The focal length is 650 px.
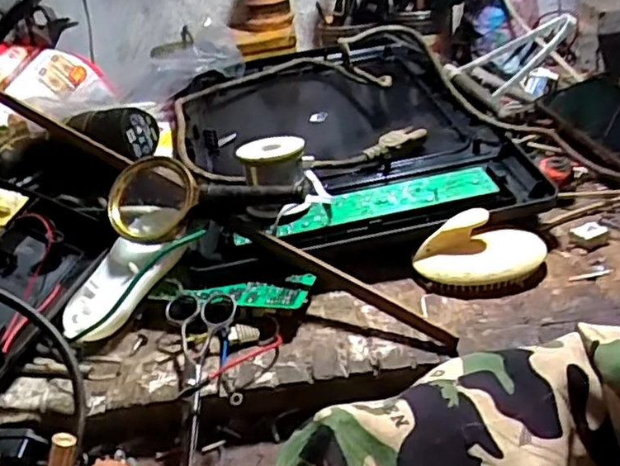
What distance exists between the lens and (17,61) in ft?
2.264

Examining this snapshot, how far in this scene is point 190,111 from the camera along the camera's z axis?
68.0 centimetres

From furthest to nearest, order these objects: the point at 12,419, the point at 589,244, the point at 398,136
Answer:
the point at 398,136 → the point at 589,244 → the point at 12,419

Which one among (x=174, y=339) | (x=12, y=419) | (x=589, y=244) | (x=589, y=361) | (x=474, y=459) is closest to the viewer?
(x=474, y=459)

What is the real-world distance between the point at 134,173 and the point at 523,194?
0.964 feet

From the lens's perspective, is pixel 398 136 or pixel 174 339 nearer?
pixel 174 339

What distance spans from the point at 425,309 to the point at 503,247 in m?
0.074

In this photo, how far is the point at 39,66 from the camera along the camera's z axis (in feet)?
2.318

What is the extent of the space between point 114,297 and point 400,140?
26.8 cm

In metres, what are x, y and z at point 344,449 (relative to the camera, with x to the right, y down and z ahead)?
(0.016, 0.098, 0.295)

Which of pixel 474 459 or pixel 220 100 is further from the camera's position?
pixel 220 100

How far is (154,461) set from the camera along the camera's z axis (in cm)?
38.7

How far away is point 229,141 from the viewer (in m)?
0.623

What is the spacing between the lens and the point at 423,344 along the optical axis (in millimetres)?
408

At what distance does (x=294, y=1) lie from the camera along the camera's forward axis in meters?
0.827

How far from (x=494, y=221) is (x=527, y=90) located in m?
0.295

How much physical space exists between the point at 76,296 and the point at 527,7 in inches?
24.24

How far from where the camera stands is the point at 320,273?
438 millimetres

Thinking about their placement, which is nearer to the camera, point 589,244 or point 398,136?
point 589,244

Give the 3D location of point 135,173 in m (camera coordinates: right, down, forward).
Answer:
(-0.128, -0.044, 0.476)

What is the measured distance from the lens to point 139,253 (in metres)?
0.476

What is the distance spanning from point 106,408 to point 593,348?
0.910ft

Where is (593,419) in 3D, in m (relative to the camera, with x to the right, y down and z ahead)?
(0.140, 0.092, 0.323)
